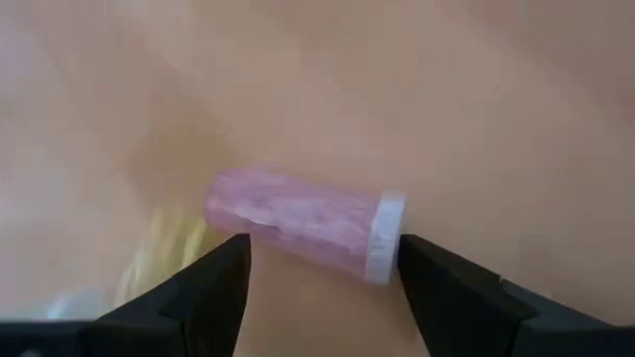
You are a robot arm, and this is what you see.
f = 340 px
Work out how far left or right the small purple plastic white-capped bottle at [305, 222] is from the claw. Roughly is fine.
1 centimeter left

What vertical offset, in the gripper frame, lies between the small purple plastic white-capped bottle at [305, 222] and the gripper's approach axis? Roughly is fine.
1 centimeter up

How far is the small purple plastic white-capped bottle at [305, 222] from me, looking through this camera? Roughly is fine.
10 centimeters

